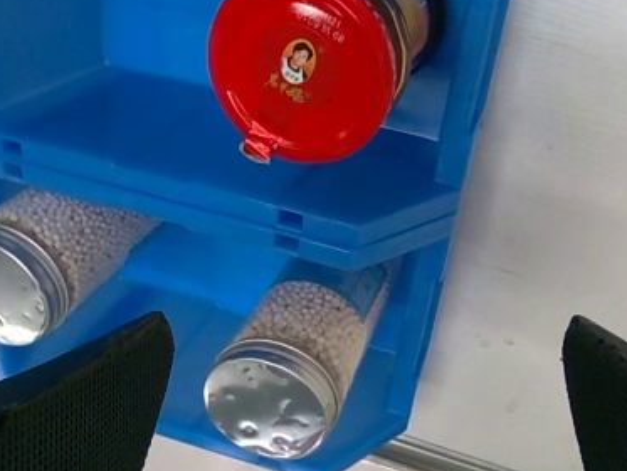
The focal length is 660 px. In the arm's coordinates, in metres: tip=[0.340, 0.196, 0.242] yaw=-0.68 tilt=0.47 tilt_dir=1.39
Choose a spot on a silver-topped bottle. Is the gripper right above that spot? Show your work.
Silver-topped bottle: pixel (14, 269)
Going straight down, the gripper lands at: (472, 117)
Offset right in the picture ≈ -0.177 m
Offset up in the picture ≈ -0.050 m
Picture right, in the arm's axes = (cos(yaw), sin(yaw)) = (cos(-0.68), sin(-0.68)) = (0.778, -0.629)
Picture up, in the arm's axes = (-sin(yaw), cos(yaw)) = (0.629, 0.778)
Move = offset right * picture right + offset up * picture up = -0.177 * (0.778, -0.629) + (-0.050) * (0.629, 0.778) = (-0.169, 0.072) m
New position = tip + move = (0.340, 0.196) + (-0.169, 0.072) = (0.171, 0.268) m
Distance to move = sqrt((-0.169)^2 + 0.072^2) = 0.184 m
Lined up (within 0.02 m)? 0.184 >= 0.02, so no
